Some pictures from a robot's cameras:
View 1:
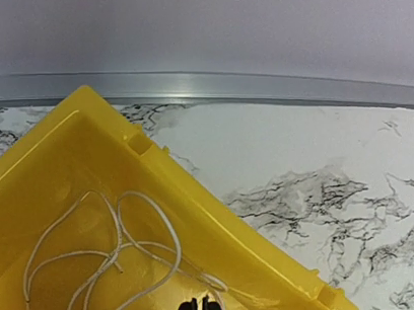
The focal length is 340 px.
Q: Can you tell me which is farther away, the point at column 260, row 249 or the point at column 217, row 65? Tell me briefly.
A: The point at column 217, row 65, it's more distant.
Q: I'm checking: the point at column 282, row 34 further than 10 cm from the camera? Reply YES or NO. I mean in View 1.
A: YES.
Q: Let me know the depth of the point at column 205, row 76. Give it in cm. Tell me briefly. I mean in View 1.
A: It's roughly 23.9 cm from the lens.
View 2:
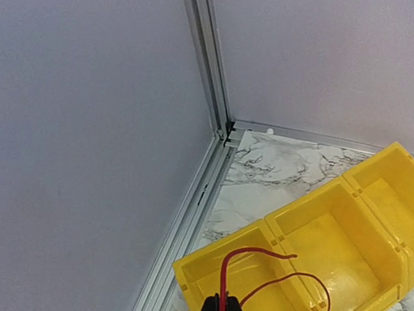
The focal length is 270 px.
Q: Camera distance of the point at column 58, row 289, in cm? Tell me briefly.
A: Roughly 23.7 cm.
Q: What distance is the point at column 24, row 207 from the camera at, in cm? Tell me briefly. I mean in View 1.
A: Maybe 13.1 cm.
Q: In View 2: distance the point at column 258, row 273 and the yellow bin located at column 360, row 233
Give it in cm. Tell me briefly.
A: They're about 14.6 cm apart.
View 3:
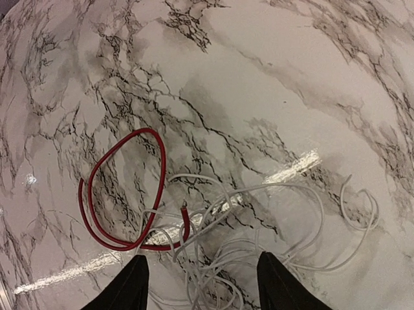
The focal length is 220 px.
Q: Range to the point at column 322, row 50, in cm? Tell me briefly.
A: About 15.1 cm from the camera.
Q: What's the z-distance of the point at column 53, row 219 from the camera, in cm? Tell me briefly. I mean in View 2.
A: Roughly 22.9 cm from the viewpoint.
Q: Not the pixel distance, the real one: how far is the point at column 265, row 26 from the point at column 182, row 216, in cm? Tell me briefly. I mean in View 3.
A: Approximately 16.9 cm.
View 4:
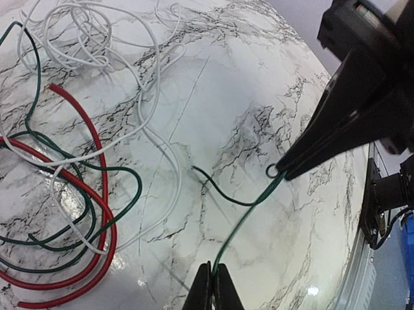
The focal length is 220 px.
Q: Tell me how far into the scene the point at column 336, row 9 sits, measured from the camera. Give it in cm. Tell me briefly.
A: 7.8 cm, roughly.
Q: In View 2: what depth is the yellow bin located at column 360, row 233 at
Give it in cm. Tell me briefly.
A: I'd estimate 30.6 cm.
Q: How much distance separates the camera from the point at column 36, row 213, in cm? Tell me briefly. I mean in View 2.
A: Maybe 20.9 cm.
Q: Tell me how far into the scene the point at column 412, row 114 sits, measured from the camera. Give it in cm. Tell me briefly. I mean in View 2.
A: It's about 36.1 cm away.
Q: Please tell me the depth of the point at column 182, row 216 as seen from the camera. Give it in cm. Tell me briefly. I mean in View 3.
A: Close to 15.0 cm.
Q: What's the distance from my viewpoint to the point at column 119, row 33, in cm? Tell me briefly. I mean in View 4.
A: I'd estimate 15.3 cm.
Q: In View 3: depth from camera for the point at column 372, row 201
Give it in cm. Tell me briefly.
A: Estimated at 12.3 cm.
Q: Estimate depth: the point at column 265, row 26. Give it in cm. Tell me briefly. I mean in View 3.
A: 16.6 cm from the camera.
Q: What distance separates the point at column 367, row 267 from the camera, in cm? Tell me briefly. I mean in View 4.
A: I'd estimate 24.8 cm.
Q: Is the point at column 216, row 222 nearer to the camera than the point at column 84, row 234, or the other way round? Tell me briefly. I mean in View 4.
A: Going with the point at column 84, row 234.
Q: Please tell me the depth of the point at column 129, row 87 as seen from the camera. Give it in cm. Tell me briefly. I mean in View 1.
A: About 22.2 cm from the camera.
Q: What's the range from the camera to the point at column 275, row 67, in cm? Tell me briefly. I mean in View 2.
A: Depth: 42.4 cm.
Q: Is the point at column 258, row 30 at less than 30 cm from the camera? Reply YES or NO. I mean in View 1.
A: YES.
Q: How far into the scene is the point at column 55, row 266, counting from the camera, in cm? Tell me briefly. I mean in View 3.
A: Roughly 17.1 cm from the viewpoint.
